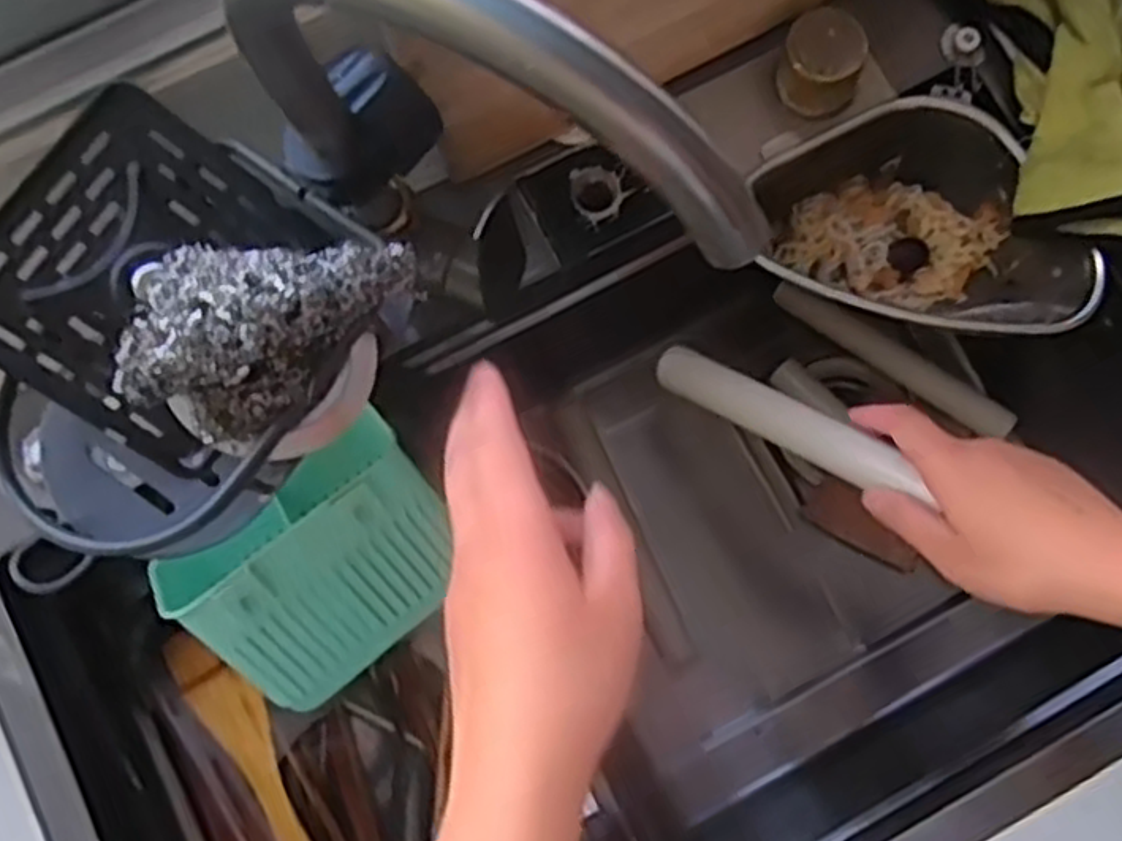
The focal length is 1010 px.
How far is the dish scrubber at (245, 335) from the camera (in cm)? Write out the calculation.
Edge pixels: (130, 287), (416, 287)
Actual size ≈ 11.3 cm
Size in the image = 416 - 130 = 286 px
Depth = focal length * actual size / size in the image = 1010 * 11.3 / 286 = 39.9 cm
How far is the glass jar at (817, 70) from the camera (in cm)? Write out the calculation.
Edge pixels: (822, 6), (822, 120)
Actual size ≈ 6.6 cm
Size in the image = 120 - 6 = 114 px
Depth = focal length * actual size / size in the image = 1010 * 6.6 / 114 = 58.5 cm
